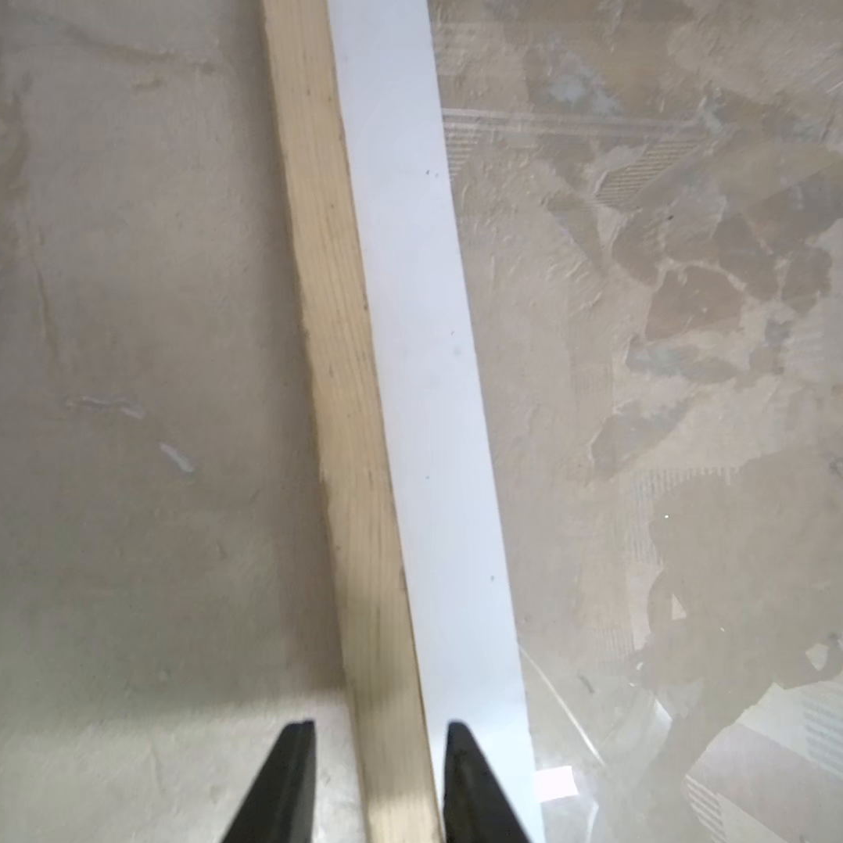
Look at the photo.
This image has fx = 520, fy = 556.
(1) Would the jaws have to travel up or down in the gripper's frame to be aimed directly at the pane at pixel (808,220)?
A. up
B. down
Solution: A.
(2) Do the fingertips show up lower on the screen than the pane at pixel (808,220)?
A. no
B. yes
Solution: B.
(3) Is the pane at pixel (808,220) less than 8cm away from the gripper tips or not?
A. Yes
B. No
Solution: B.
